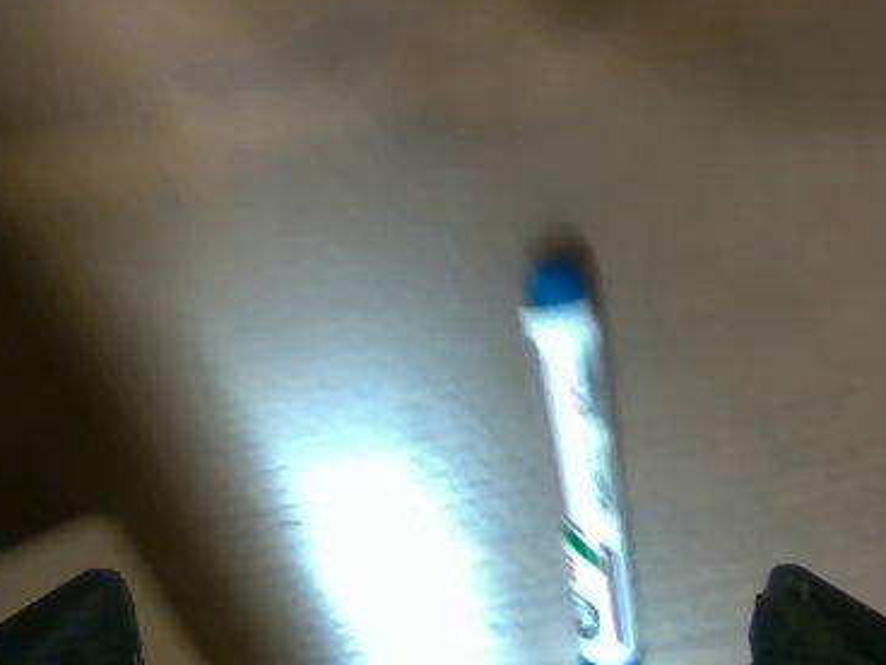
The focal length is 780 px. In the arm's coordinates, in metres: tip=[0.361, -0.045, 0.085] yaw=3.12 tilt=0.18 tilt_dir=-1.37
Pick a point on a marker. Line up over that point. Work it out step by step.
Marker: pixel (559, 319)
Where the gripper would land: (456, 384)
Offset right in the image ≈ 0.023 m
Offset up in the image ≈ 0.019 m
Image right, in the arm's axes = (cos(yaw), sin(yaw)) = (cos(3.12), sin(3.12)) = (-1.000, 0.022)
Image up, in the arm's axes = (-sin(yaw), cos(yaw)) = (-0.022, -1.000)
Move = offset right × image right + offset up × image up = 0.023 × (-1.000, 0.022) + 0.019 × (-0.022, -1.000) = (-0.023, -0.018) m
Target = tip + move = (0.361, -0.045) + (-0.023, -0.018) = (0.338, -0.063) m
Length of the move = √((-0.023)² + (-0.018)²) = 0.029 m
Lined up already (within 0.02 m)? 0.029 ≥ 0.02, so no
